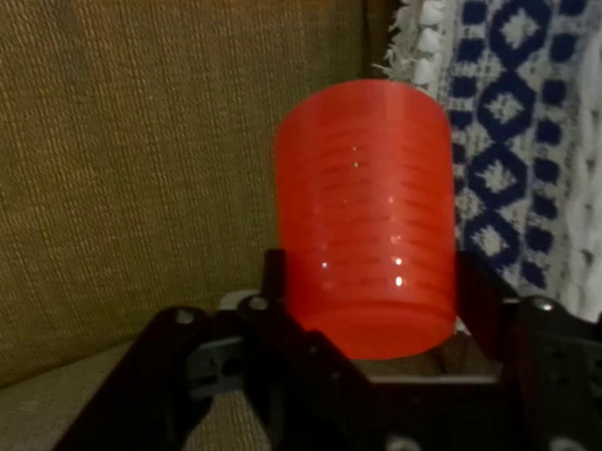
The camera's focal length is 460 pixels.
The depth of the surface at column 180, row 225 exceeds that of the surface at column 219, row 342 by 28.8 centimeters.
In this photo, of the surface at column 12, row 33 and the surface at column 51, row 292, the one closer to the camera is the surface at column 12, row 33.
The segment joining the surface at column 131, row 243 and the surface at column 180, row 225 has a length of 4.5 centimeters.
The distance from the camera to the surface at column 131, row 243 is 39.4 centimeters.
